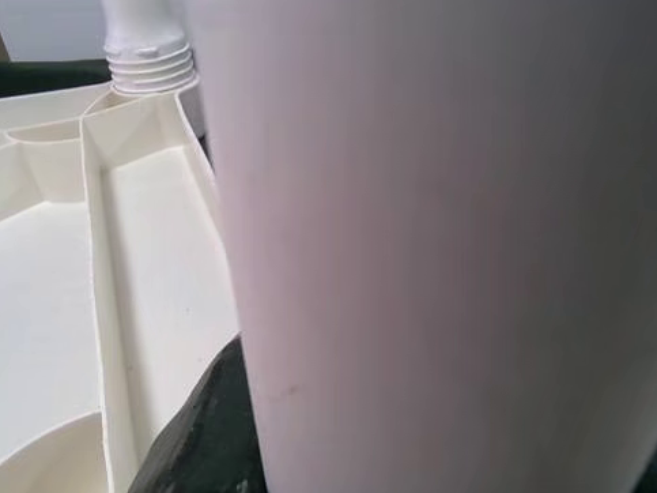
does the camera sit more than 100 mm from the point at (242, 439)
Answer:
No.
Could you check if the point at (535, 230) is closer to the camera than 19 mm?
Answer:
No.
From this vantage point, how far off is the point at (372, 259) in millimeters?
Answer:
50
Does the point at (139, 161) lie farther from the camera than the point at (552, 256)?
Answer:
Yes.
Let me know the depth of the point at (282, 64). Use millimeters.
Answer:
47
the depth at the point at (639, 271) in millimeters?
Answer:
48
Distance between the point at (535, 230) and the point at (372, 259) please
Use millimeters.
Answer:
14
